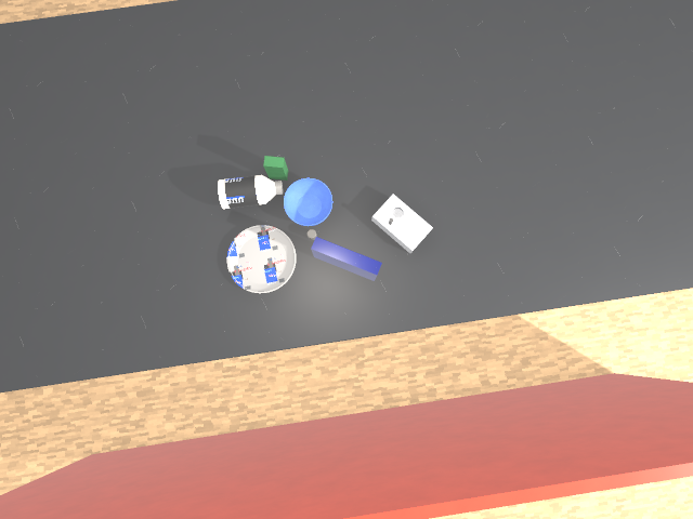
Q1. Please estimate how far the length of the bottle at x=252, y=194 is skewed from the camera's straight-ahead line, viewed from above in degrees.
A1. Approx. 82 degrees

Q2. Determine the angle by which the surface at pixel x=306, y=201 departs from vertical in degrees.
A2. Approx. 89 degrees

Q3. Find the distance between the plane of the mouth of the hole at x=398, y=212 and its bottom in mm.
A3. Approx. 10mm

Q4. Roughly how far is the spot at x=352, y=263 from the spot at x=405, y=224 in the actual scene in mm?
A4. Approx. 164mm

